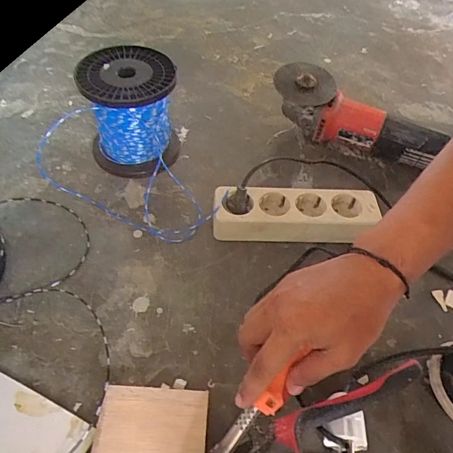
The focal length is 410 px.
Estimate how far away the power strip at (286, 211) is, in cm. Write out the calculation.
Edge pixels: (213, 214), (382, 218)
True size: about 20.9 cm
Apparent size = sqrt((382 - 213)^2 + (218 - 214)^2) = 169 px
Distance = focal length * true size / apparent size = 410 * 20.9 / 169 = 50.7 cm
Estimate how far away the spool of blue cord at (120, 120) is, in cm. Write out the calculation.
Edge pixels: (127, 45), (127, 178)
True size: about 17.6 cm
Apparent size = 178 - 45 = 133 px
Distance = focal length * true size / apparent size = 410 * 17.6 / 133 = 54.3 cm
